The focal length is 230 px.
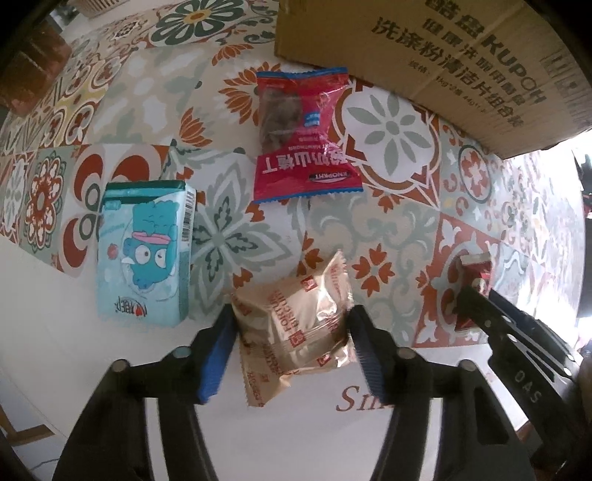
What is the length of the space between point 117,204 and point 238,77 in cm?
11.3

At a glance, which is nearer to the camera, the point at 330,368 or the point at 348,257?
the point at 330,368

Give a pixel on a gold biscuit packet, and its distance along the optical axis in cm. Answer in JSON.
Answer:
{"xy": [300, 296], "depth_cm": 9.8}

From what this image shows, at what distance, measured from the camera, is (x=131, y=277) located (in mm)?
90

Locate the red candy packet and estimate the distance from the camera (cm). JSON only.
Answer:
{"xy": [476, 264], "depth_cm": 13.5}

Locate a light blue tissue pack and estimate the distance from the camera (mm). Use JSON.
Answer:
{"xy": [144, 255], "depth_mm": 91}

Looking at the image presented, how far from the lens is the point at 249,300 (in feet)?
0.319

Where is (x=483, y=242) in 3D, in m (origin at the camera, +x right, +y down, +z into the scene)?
(0.165, -0.008, 0.146)

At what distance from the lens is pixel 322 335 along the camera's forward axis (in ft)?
0.320

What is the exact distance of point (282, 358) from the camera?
0.090 m

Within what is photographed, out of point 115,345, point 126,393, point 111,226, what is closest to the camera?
point 126,393

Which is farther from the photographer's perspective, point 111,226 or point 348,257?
point 348,257

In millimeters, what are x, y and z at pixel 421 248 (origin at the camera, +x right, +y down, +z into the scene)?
(87, -2, 137)

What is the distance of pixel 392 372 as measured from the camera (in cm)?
6.6

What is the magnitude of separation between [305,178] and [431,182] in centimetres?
9.8

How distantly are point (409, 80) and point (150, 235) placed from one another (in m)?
0.183

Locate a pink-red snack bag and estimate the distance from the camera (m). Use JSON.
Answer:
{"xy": [300, 140], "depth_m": 0.101}

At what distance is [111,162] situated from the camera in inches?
4.35

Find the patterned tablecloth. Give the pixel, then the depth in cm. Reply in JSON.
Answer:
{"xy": [389, 222], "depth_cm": 13.3}

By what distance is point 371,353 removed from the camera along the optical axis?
0.078 m

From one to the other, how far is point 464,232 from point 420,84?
0.384ft

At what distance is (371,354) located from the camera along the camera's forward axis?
0.257ft
